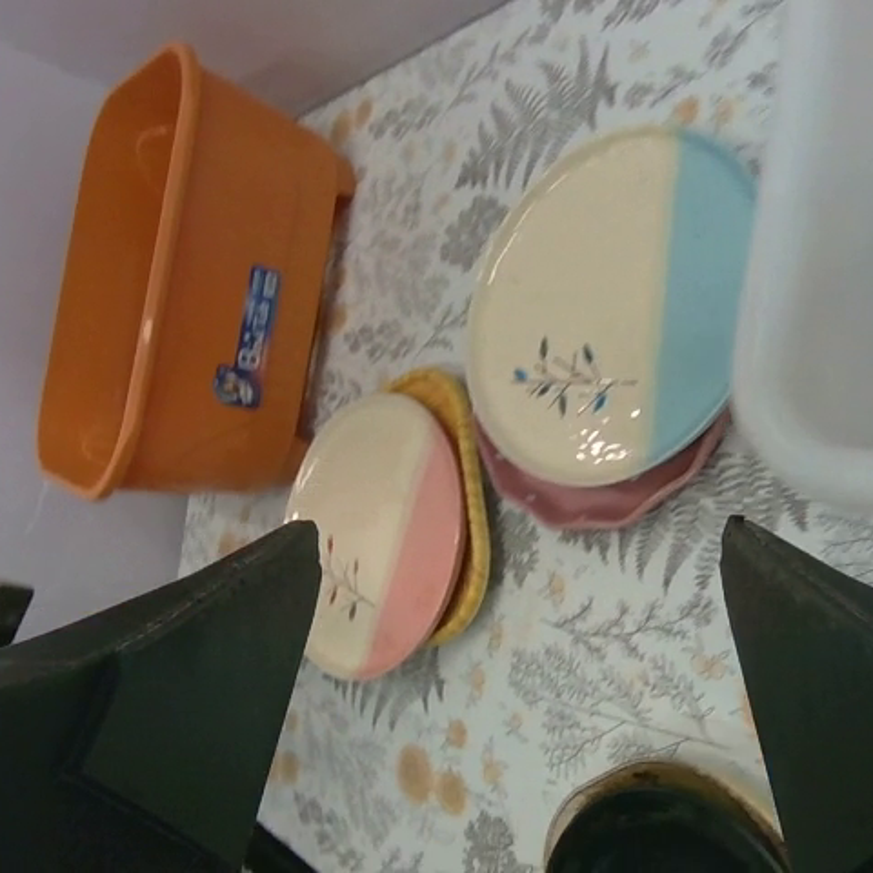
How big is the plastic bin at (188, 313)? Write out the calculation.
True size ≈ 33.4 cm
Opposite edges: (160, 490), (235, 88)
Apparent size = sqrt((235 - 160)^2 + (490 - 88)^2) = 409 px
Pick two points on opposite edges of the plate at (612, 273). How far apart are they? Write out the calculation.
True size ≈ 20.6 cm
Opposite edges: (581, 486), (629, 132)
Apparent size = sqrt((629 - 581)^2 + (486 - 132)^2) = 357 px
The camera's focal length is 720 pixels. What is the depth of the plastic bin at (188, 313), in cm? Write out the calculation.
Distance from the camera = focal length * true size / apparent size = 720 * 33.4 / 409 = 58.8 cm
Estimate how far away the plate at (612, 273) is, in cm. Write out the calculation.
Distance from the camera = focal length * true size / apparent size = 720 * 20.6 / 357 = 41.5 cm
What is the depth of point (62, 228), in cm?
76.1
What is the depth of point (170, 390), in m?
0.550
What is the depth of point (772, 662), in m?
0.118
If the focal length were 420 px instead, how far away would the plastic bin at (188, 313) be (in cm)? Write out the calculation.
Distance from the camera = focal length * true size / apparent size = 420 * 33.4 / 409 = 34.3 cm
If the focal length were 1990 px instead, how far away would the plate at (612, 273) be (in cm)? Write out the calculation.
Distance from the camera = focal length * true size / apparent size = 1990 * 20.6 / 357 = 114.8 cm
